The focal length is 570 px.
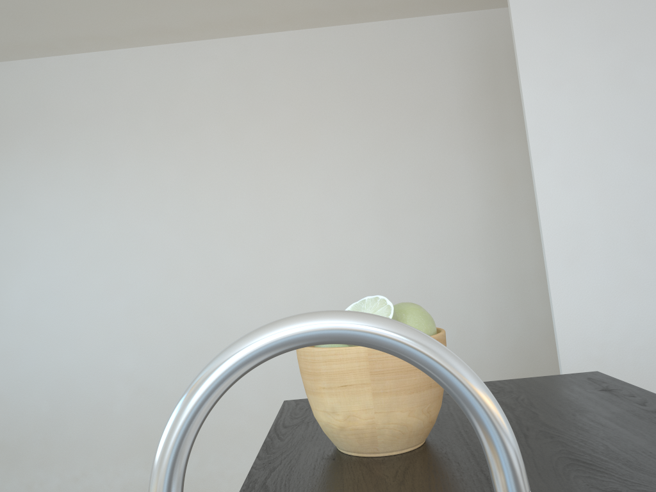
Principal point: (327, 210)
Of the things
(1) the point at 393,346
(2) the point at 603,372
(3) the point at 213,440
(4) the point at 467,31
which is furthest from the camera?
(4) the point at 467,31

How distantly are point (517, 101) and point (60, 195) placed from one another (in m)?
2.82

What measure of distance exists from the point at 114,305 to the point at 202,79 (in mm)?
1466

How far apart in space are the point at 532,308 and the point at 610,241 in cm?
140

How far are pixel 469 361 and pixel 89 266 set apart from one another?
2.30 m

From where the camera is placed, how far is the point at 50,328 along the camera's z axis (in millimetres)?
3351

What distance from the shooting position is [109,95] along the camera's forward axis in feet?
11.5

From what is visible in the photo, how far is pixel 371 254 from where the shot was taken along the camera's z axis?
3339 millimetres

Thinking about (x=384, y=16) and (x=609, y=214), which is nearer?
(x=609, y=214)

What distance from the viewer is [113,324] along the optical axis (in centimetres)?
334

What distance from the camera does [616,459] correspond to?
2.04 feet

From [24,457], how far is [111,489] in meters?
0.55

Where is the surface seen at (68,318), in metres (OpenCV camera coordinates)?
(-1.53, 0.64, 3.35)

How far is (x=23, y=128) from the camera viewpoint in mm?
3496

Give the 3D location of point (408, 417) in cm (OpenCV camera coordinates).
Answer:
(10, 25, 69)

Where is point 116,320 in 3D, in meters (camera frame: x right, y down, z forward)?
(-1.25, 0.65, 3.34)

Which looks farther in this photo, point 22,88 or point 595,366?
point 22,88

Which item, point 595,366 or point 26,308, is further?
point 26,308

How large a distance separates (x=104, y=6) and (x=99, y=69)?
616 millimetres

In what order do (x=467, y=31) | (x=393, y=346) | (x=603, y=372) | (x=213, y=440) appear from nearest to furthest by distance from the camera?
(x=393, y=346)
(x=603, y=372)
(x=213, y=440)
(x=467, y=31)

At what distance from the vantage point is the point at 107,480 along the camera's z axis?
3243 millimetres

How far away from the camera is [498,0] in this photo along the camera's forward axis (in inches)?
133

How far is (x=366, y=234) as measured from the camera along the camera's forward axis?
11.0ft
